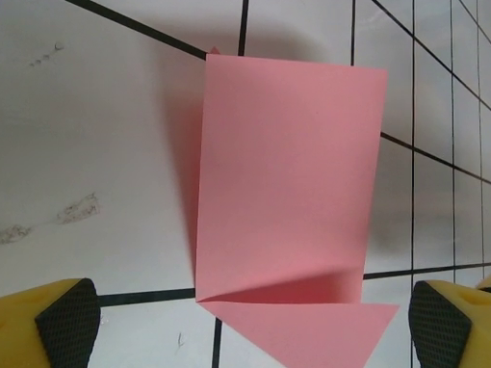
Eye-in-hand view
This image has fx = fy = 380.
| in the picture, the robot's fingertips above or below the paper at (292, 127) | Below. |
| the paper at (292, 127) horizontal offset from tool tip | 1.6 cm to the right. |
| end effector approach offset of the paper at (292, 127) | 7.8 cm. |
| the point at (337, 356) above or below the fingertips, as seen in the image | Below. |
